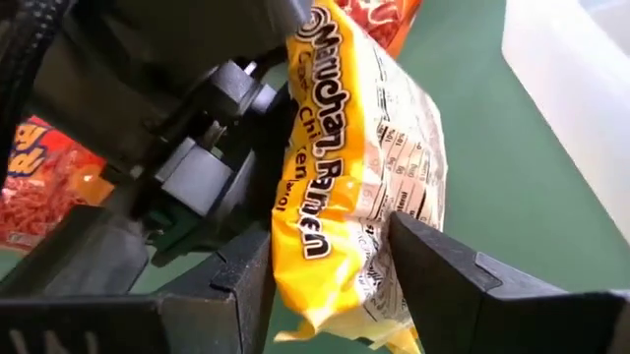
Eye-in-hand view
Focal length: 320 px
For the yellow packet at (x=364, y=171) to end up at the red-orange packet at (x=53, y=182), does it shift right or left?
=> left
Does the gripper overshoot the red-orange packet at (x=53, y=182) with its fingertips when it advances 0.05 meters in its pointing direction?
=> no
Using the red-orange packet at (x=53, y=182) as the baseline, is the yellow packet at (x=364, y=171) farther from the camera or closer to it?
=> closer
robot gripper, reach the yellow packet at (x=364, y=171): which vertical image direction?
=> up
